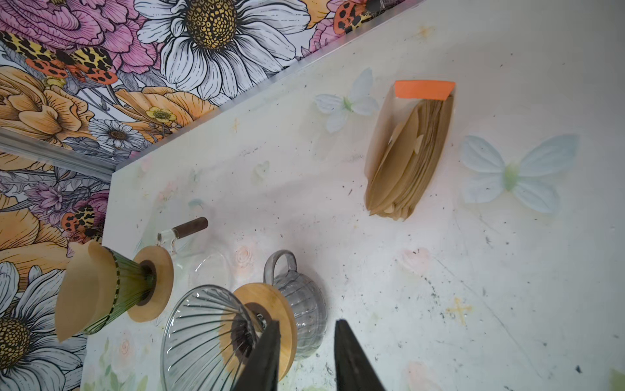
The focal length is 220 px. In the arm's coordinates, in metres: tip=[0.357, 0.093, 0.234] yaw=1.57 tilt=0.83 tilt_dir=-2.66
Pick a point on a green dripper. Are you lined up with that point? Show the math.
Green dripper: at (133, 282)
Spot straight below the gripper: (381, 286)
Gap right in the image ≈ -0.281 m
Gap up in the image ≈ 0.008 m
Image right, in the arm's axes = (cos(yaw), sin(yaw)) = (cos(1.57), sin(1.57)) = (0.001, 1.000)
Image up, in the arm's axes = (-sin(yaw), cos(yaw)) = (-1.000, 0.001)
Move = gap right · image right + gap up · image up = -0.281 · (0.001, 1.000) + 0.008 · (-1.000, 0.001) = (-0.008, -0.281) m
Goal = tip + move = (0.357, 0.093) + (-0.008, -0.281) = (0.349, -0.188) m
Distance to move = √((-0.008)² + (-0.281)²) = 0.281 m
Lined up (within 0.02 m)? 0.281 ≥ 0.02, so no
